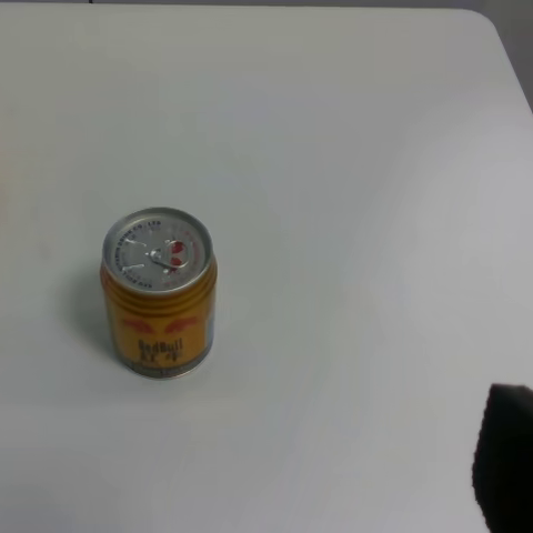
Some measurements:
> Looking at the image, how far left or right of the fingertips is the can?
1.7 cm left
